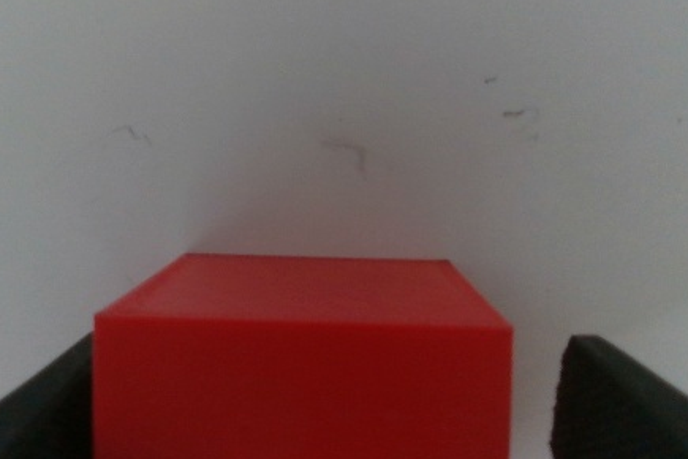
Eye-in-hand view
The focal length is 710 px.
How far must the fingertips go to be at the red cube at x=291, y=367?
a: 2.9 centimeters
b: 4.1 centimeters
Answer: a
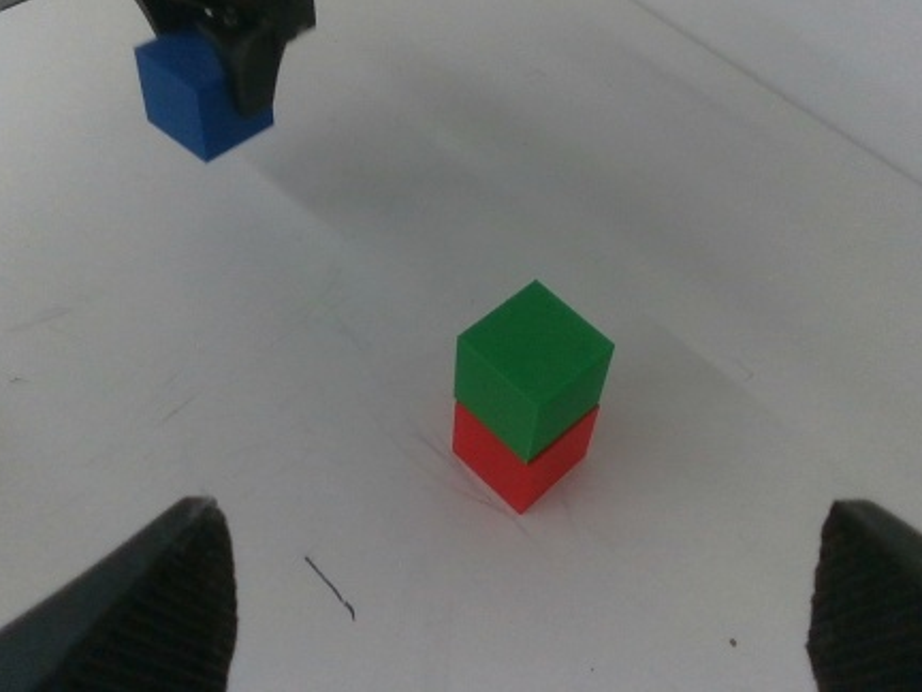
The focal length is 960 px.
How far must the fingertips go to be at the green cube at x=532, y=362?
a: 29.3 centimeters
b: 62.2 centimeters
c: 132.0 centimeters
d: 13.8 centimeters
Answer: a
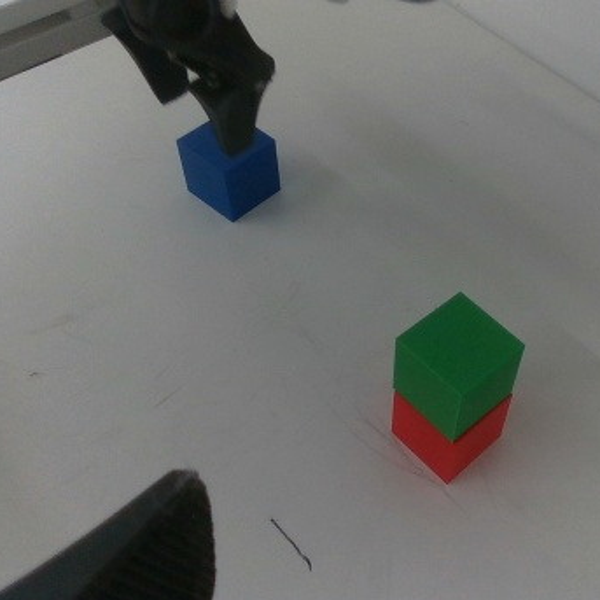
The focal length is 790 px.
How far must the fingertips go to be at the green cube at x=457, y=361?
a: 14.7 centimeters
b: 10.5 centimeters
c: 29.3 centimeters
d: 20.8 centimeters
Answer: c
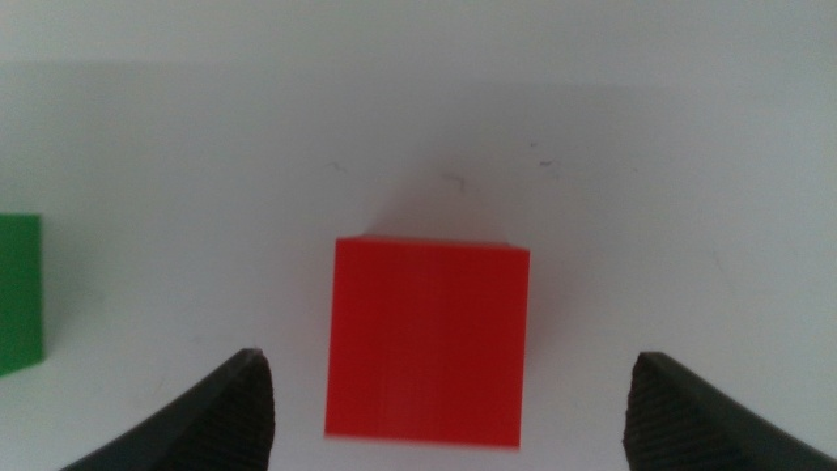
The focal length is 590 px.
How far must the fingertips go to be at the red cube at x=428, y=309?
a: 6.7 centimeters
b: 3.6 centimeters
Answer: b
